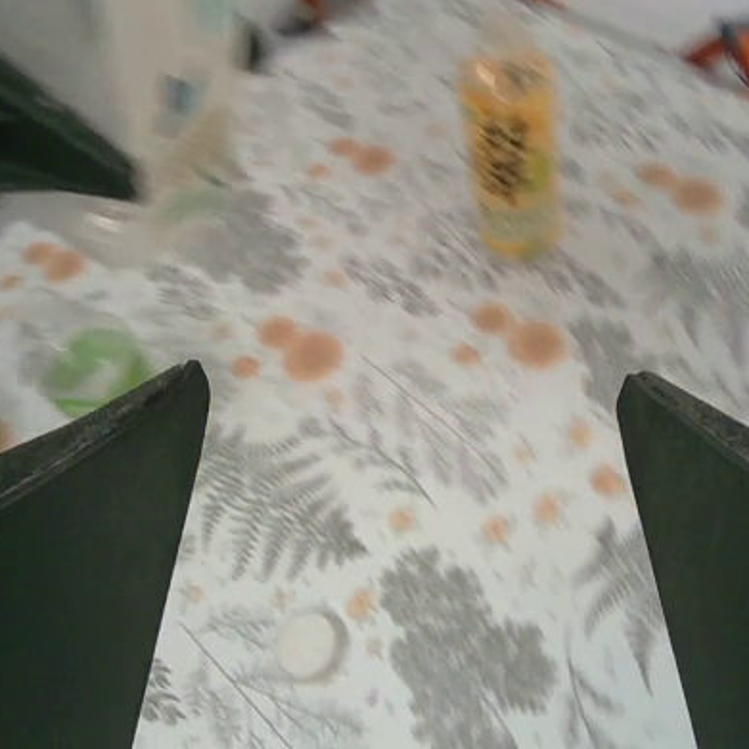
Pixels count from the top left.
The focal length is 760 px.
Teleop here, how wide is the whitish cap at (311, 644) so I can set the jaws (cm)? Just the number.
4.3
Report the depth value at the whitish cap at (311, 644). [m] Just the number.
0.455
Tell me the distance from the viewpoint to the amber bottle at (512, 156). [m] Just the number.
0.513
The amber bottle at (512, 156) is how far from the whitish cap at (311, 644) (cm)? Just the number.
33.7
